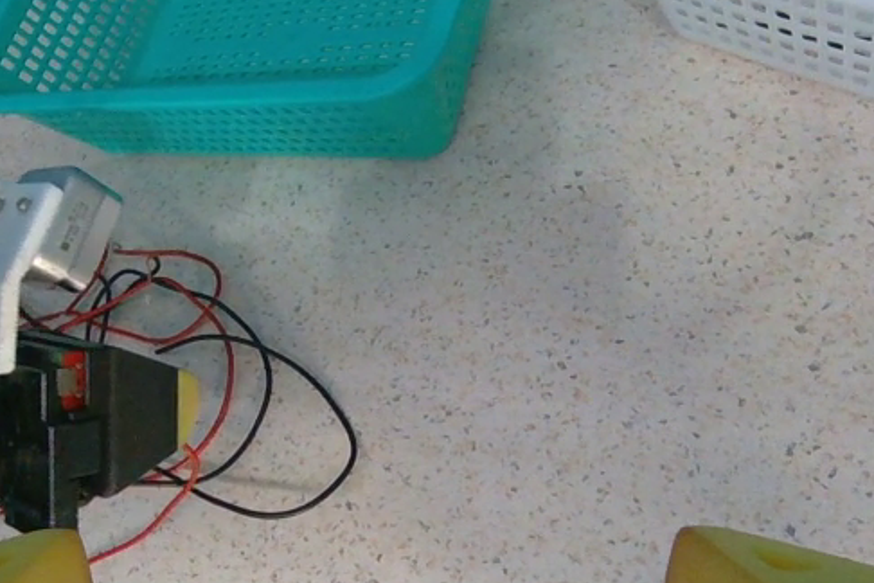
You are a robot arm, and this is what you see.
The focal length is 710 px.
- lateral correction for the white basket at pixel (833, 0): right
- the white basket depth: 24.1cm
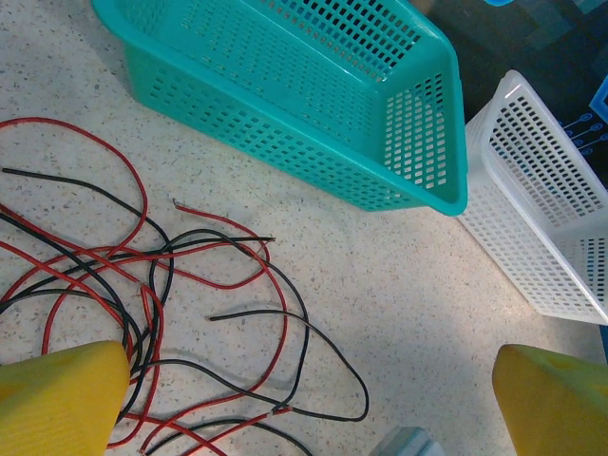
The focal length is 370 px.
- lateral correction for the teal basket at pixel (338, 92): right
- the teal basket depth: 47.2cm
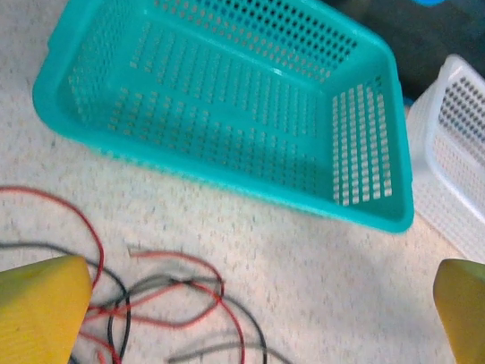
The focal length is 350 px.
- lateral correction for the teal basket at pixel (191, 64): left
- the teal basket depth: 41.6cm
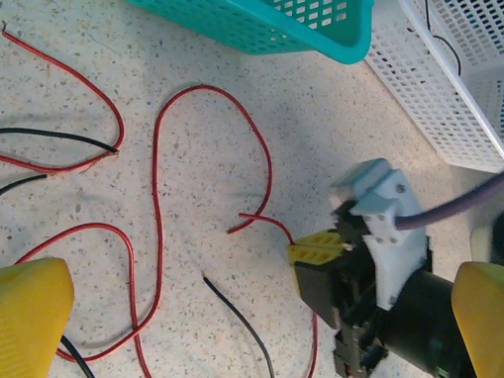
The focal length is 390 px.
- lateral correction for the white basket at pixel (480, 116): right
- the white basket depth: 40.8cm
